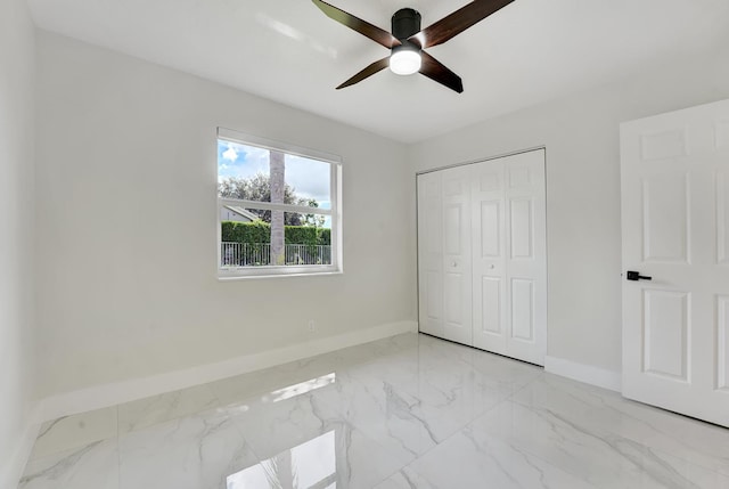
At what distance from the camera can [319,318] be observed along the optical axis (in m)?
3.44

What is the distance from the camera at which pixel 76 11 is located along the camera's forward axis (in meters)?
1.97

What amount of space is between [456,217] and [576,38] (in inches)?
79.5

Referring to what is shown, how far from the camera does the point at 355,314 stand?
3.75m

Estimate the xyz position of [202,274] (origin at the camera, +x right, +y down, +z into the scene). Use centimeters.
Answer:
(-136, 25, 271)

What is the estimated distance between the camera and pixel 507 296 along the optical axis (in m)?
3.35

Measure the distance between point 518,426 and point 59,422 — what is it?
2.94m

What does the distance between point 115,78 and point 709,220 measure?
4.24 meters

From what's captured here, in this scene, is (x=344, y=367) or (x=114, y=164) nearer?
(x=114, y=164)

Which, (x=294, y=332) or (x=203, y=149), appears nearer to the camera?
(x=203, y=149)

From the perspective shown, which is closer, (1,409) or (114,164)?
(1,409)

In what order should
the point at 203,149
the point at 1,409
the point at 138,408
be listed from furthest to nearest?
the point at 203,149 → the point at 138,408 → the point at 1,409

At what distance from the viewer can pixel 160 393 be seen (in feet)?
8.13

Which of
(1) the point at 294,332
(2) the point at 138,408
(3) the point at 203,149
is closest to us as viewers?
(2) the point at 138,408

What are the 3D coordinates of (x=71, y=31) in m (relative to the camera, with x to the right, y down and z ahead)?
(-1.94, -1.41, 2.14)

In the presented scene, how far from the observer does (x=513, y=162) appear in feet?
10.8

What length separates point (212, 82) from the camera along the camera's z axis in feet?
9.07

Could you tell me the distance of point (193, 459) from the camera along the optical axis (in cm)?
173

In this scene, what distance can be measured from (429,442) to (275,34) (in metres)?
2.73

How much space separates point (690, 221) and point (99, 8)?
4026 millimetres

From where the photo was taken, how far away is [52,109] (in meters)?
2.15

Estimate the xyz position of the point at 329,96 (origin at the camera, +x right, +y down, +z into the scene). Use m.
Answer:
(-0.32, -1.37, 3.00)

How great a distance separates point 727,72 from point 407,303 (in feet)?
11.3
